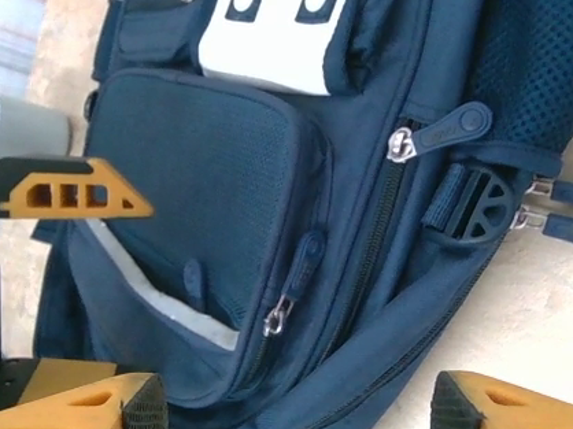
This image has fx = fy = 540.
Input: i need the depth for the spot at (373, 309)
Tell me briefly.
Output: From where the picture was taken, the spot at (373, 309) is about 22.2 centimeters away.
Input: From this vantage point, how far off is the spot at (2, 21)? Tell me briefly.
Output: In camera coordinates, the spot at (2, 21) has a depth of 69.8 centimeters.
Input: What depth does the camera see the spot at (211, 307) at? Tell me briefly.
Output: Looking through the camera, the spot at (211, 307) is about 25.4 centimeters away.
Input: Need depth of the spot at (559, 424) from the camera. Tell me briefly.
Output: The z-distance from the camera to the spot at (559, 424) is 7.1 centimeters.
